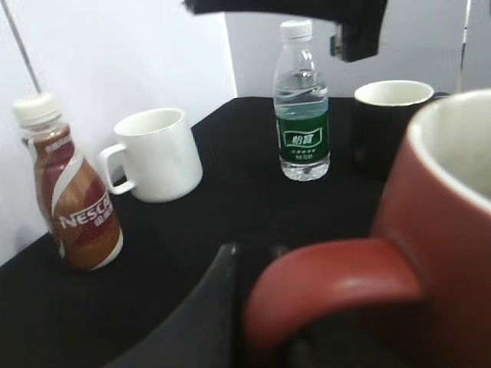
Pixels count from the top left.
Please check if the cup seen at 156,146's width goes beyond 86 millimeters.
Yes.
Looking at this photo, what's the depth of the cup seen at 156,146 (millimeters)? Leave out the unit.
418
